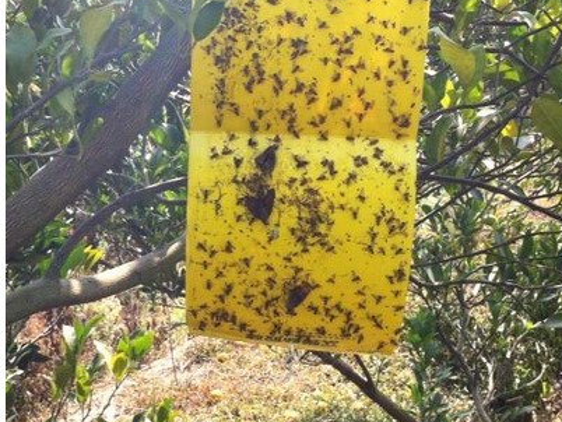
Operator: Depth of the tree branch at [101, 146] from the viewer? Report lengths in cm.
Robot: 103.2
Operator: Need depth of point [326, 87] from the camera. Report lengths in cm.
Robot: 92.8
Operator: What's the camera depth reading for point [276, 49]? Report lengths in cm.
Robot: 93.1
Operator: Please determine how far apart point [326, 87] and the tree branch at [101, 146] are. Report lengths in cm.
Robot: 20.1
Operator: How much distance lies between point [276, 49] and point [263, 203], point to point? Report lengths in cm.
Robot: 10.4
Operator: does point [263, 203] sit further than 50 cm away from the lens
Yes or no?
Robot: yes
